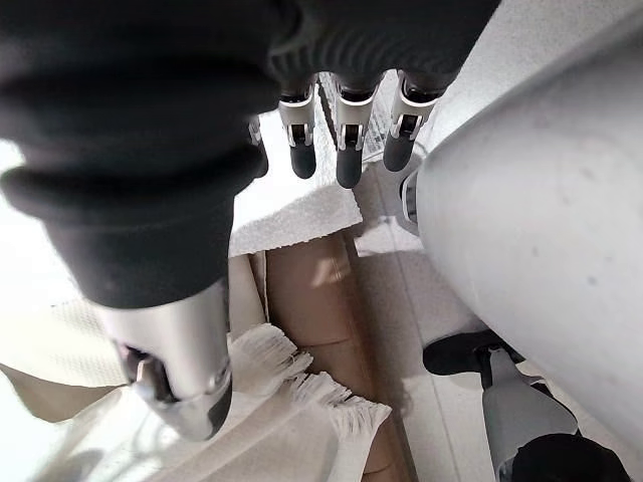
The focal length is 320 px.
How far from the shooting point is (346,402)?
40.3cm

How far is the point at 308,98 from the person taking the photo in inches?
5.30

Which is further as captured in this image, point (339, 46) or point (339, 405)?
point (339, 405)

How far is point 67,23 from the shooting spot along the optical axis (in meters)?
0.04

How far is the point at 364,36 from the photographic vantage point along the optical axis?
66mm

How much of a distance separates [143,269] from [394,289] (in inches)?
23.29

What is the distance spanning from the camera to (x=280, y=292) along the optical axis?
1.301 feet

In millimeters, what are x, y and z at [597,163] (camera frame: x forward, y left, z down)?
(90, -83, -26)

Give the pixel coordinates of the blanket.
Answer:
[302, 386]

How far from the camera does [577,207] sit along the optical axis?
0.10m

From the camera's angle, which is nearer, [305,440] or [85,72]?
[85,72]

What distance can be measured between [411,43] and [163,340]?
8.5cm

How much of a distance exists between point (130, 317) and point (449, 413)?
74.4cm

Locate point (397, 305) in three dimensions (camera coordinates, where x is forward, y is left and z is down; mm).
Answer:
(618, -178, 98)

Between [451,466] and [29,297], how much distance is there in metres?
0.81

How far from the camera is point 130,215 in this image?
0.172 feet

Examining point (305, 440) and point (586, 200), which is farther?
point (305, 440)

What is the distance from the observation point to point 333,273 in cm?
40.9
